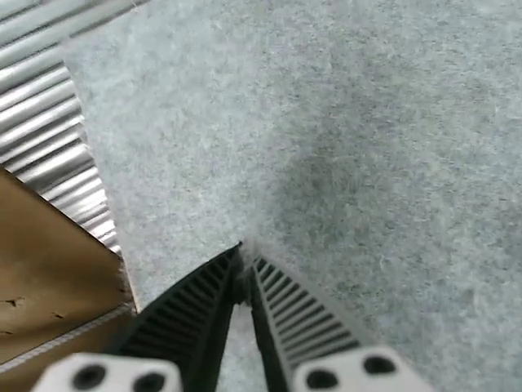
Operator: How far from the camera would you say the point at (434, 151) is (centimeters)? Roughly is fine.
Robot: 25
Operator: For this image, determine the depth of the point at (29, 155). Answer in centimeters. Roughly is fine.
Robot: 44
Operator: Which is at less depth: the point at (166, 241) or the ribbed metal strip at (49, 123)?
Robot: point at (166, 241)
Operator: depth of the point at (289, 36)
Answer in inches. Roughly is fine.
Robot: 13
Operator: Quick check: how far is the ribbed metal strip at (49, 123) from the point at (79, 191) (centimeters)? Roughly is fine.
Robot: 11
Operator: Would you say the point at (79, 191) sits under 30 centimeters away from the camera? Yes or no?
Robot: no
